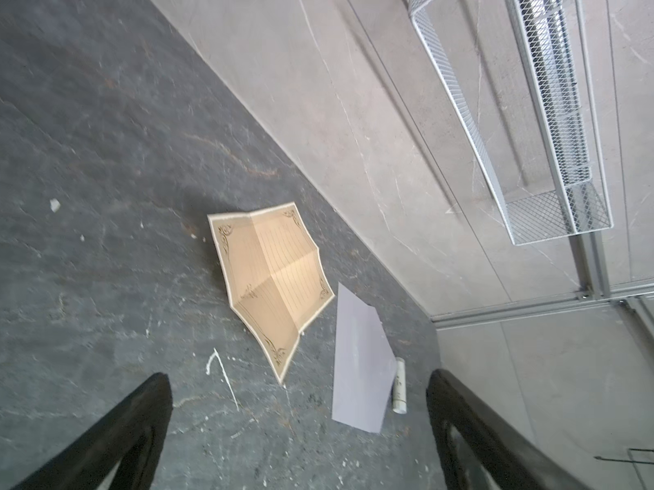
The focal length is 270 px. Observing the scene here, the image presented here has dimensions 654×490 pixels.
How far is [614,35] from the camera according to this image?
1.314ft

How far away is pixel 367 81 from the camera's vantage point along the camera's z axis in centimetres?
46.2

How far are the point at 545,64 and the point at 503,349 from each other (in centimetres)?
73.7

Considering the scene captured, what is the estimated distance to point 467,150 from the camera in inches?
21.38

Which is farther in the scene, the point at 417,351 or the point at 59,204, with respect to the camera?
the point at 417,351

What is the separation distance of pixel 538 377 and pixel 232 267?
882mm

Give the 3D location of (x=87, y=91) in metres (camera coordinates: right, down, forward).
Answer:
(-0.258, -0.155, 0.264)

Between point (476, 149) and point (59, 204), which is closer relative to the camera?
point (59, 204)

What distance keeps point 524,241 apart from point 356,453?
447 millimetres

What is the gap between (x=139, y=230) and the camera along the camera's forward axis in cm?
27.0

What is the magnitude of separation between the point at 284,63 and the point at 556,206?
0.538 meters

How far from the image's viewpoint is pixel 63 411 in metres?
0.192

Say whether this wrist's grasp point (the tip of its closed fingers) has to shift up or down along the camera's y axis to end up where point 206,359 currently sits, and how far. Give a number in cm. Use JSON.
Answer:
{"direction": "down", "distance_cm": 6.9}

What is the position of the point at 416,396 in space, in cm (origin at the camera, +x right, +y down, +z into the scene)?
(20.7, 33.5, 69.0)

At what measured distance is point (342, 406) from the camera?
0.454 m

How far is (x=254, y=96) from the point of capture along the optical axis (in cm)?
48.7

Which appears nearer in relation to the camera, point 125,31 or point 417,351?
point 125,31

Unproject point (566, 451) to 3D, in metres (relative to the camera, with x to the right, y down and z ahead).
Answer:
(0.542, 0.442, 0.707)

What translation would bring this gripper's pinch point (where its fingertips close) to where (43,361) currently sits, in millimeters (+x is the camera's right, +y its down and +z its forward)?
(-203, 36, 94)

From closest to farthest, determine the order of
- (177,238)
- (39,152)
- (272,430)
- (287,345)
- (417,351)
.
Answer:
(39,152)
(177,238)
(272,430)
(287,345)
(417,351)

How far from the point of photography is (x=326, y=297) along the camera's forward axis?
50.5 cm

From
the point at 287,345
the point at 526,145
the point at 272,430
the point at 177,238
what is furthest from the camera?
the point at 526,145

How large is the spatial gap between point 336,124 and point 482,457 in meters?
0.519

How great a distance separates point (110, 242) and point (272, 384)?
243 mm

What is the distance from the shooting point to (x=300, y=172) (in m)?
0.564

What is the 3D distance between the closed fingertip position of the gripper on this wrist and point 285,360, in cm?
30.7

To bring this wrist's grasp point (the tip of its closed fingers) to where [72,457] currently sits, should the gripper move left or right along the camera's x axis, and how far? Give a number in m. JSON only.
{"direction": "left", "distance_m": 0.045}
